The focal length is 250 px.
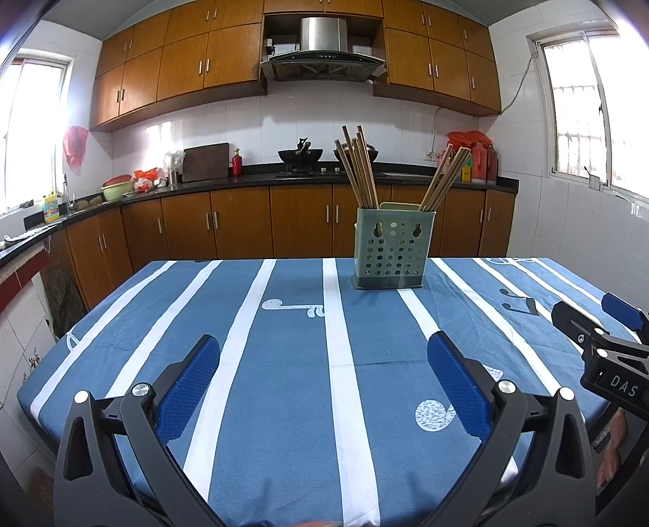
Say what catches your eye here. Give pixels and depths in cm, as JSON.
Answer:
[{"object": "green holder", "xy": [392, 247], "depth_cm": 41.9}]

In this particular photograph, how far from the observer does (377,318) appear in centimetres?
36.2

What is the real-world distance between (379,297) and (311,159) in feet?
4.68

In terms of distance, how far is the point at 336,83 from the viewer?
1.72m

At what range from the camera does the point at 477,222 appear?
166.3 cm

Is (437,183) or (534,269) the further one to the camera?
(534,269)

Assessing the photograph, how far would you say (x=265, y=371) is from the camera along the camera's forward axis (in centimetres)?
26.0

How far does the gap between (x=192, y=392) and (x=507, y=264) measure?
747 mm

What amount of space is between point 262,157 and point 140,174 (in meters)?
1.14

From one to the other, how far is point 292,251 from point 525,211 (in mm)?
1884

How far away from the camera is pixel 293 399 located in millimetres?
224

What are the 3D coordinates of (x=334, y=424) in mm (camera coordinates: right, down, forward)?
(10, 148, 196)

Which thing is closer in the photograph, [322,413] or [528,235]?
[322,413]

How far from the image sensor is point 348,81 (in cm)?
171.5

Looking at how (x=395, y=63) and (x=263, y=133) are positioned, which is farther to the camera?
(x=263, y=133)

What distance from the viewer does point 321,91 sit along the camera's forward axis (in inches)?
68.22

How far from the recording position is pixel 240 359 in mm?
274

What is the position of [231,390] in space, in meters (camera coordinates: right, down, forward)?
(-0.097, 0.135, 0.228)
